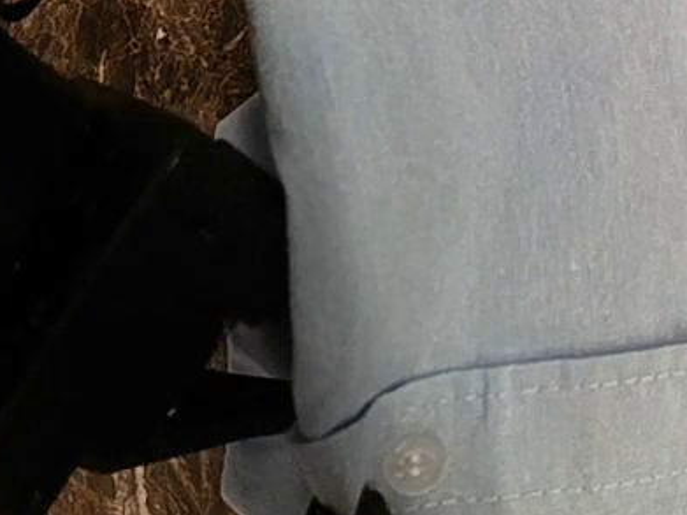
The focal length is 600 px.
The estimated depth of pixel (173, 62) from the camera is 19.0 cm.
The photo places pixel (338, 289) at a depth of 10.4 cm.
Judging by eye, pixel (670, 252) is 9.7 cm from the camera.
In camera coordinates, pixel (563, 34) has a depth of 9.8 cm.
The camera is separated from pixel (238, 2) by 18.0 cm.
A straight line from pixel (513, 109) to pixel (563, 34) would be 1.7 cm long.
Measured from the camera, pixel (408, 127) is 10.2 cm away.
